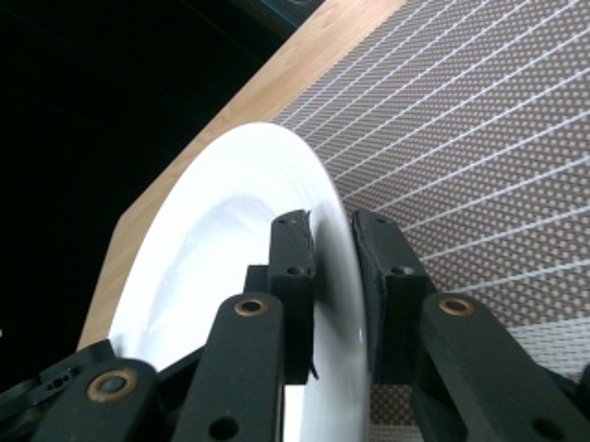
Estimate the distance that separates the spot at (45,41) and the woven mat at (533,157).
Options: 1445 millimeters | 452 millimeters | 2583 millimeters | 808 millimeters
1445 millimeters
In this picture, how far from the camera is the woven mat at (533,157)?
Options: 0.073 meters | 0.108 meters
0.108 meters
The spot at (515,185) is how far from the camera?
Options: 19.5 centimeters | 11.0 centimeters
11.0 centimeters
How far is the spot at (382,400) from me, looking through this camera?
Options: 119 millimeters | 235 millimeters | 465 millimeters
119 millimeters
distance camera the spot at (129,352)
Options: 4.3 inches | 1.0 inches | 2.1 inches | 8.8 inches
8.8 inches
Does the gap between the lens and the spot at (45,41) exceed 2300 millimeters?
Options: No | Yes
No
